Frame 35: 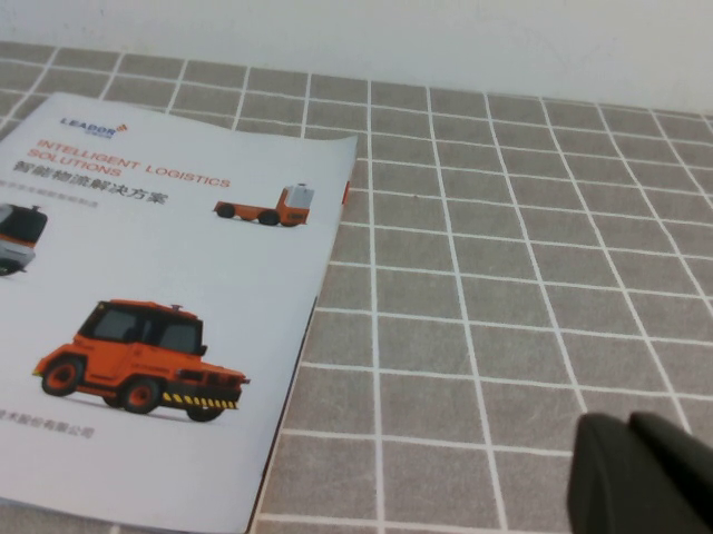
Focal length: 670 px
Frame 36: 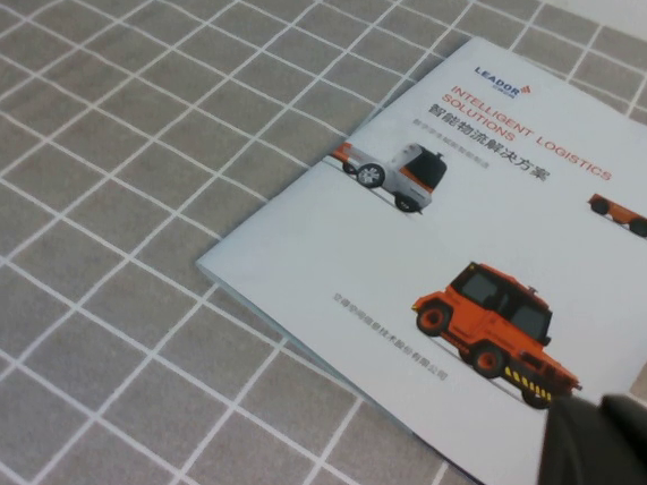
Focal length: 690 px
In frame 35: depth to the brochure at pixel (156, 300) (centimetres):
34
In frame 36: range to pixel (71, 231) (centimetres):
38
